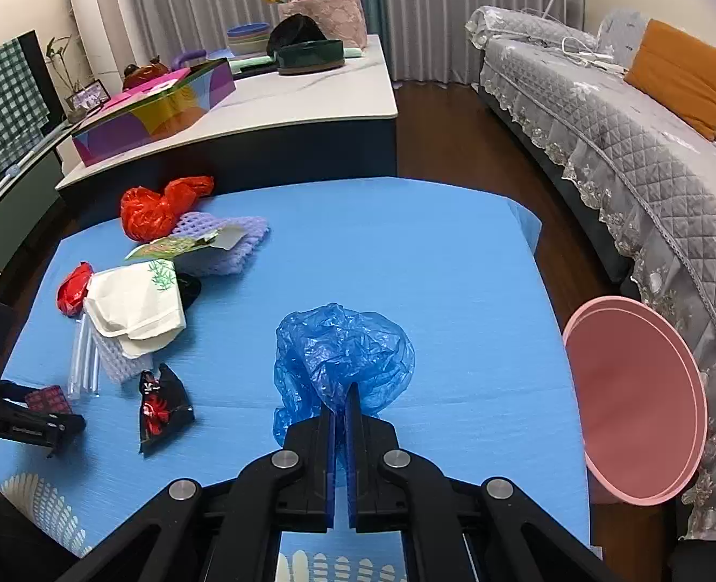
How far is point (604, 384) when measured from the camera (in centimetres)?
39.0

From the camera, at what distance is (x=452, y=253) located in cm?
32.4

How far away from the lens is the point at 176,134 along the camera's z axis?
0.389 metres

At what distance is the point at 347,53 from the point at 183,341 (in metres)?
0.720

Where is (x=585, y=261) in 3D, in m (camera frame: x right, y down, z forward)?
(0.607, -0.088, 0.730)

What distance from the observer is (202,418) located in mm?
228

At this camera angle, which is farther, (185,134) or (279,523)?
(185,134)

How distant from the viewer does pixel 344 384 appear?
4.81 inches

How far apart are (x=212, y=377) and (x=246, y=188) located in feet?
0.886

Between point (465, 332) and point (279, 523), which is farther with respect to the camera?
point (465, 332)

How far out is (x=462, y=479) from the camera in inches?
7.46

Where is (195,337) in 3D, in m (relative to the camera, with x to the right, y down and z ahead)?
(-0.152, 0.042, 0.280)

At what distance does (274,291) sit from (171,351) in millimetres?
116

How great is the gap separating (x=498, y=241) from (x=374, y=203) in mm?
146

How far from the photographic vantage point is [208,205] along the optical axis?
15.78 inches

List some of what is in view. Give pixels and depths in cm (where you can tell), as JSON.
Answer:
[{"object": "white-topped counter", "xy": [317, 102], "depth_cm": 39.4}, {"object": "blue-covered table", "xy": [420, 263], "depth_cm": 31.7}, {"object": "grey quilted sofa", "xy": [624, 140]}, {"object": "dark wood floor", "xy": [452, 118], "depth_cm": 137.4}]

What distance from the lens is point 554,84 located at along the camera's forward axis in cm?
70.4

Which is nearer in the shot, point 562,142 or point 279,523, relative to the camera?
point 279,523
